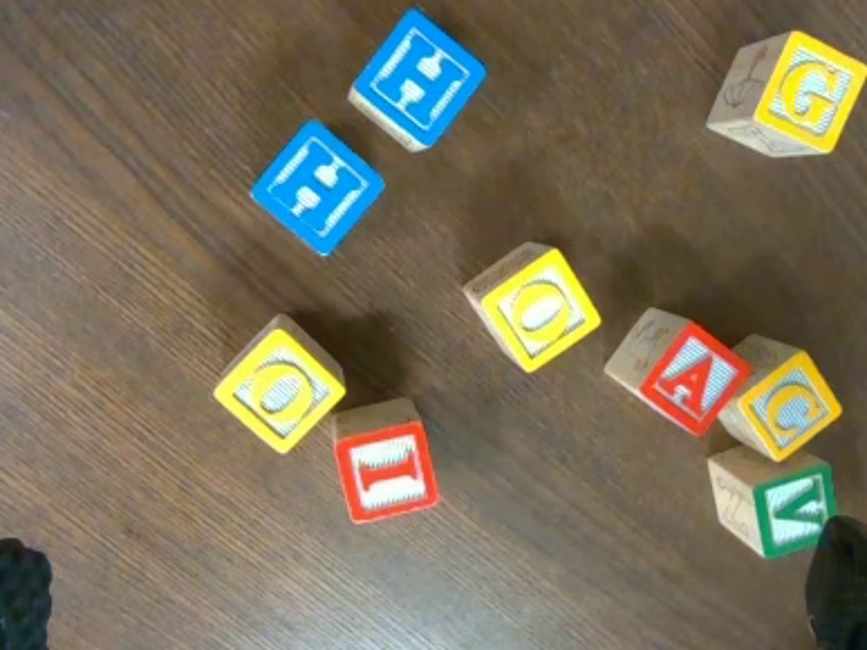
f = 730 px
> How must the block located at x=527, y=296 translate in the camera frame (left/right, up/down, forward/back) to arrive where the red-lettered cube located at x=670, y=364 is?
right: 50 millimetres, then down: 22 millimetres, then forward: 9 millimetres
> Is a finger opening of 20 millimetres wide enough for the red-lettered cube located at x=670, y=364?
no
